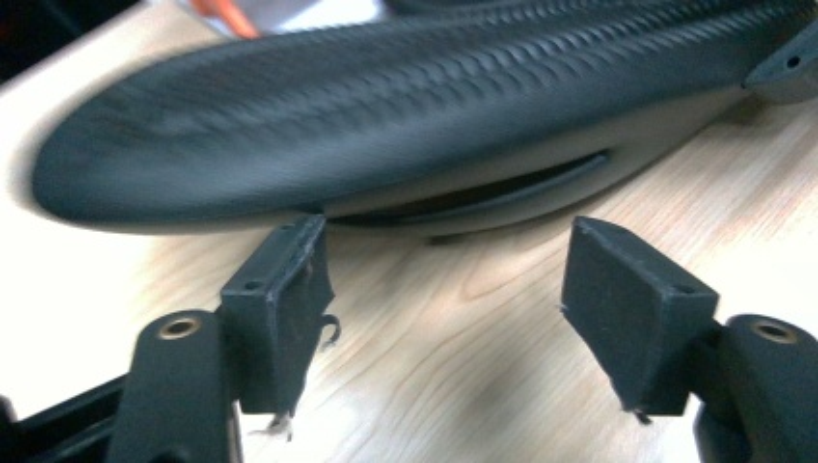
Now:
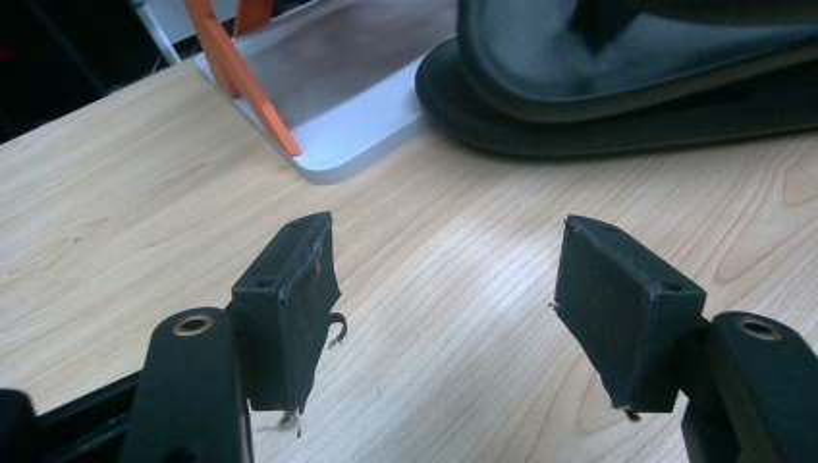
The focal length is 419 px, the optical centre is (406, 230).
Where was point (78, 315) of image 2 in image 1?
hidden
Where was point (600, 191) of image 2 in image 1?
hidden
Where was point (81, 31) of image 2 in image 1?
out of view
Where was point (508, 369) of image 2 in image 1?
hidden
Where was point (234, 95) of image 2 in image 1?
[206, 13]
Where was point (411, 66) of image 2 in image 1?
out of view
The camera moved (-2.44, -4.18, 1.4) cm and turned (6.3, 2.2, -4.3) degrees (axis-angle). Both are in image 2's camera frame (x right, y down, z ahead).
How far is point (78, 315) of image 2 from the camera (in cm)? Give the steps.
Match in image 1: hidden, so can't triangulate
Depth ≈ 22.2 cm
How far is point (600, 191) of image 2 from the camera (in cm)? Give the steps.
Match in image 1: hidden, so can't triangulate
Depth ≈ 21.4 cm
